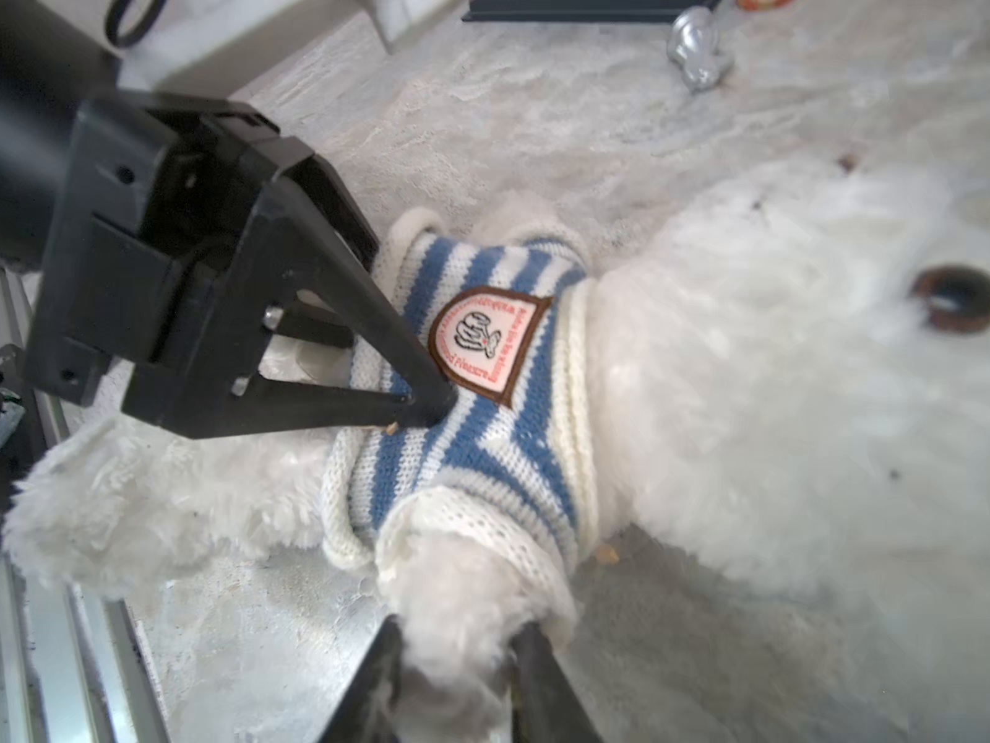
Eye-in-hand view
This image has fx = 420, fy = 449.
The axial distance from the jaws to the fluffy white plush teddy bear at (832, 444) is 11 millimeters.
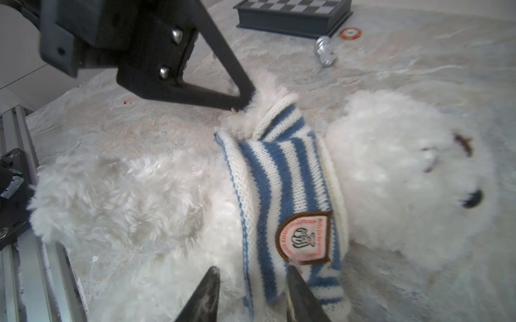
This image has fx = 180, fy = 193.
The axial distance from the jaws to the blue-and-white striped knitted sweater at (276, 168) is 43 millimeters.
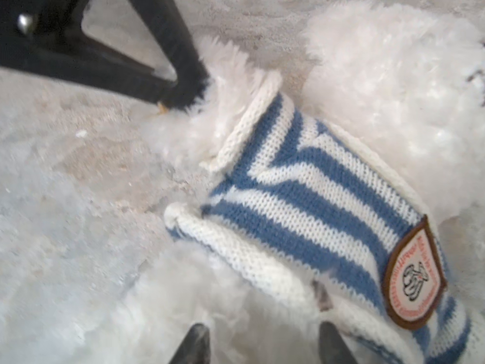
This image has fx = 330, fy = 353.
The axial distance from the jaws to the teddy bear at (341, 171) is 54 millimeters.
